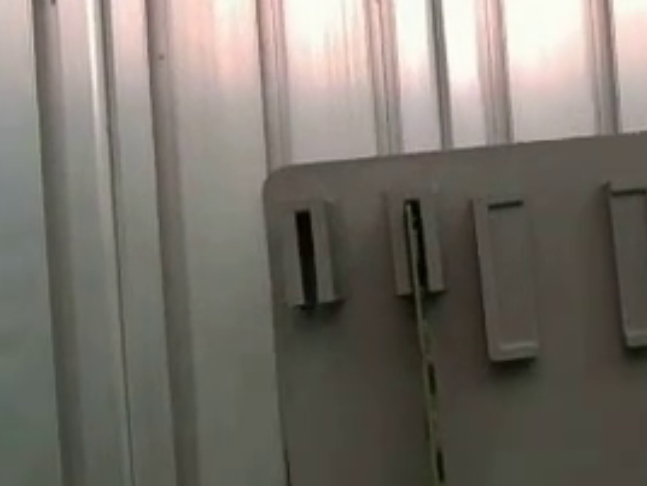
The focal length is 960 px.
The image puts the spot at x=276, y=431 at a depth of 345mm.
In the real scene, the spot at x=300, y=139 and the spot at x=585, y=467 are separated by 155mm, point to point.
The spot at x=585, y=467 lies at roughly 326mm from the camera.
The straight-line distance between the spot at x=583, y=375 and the spot at x=276, y=431 is 110mm.
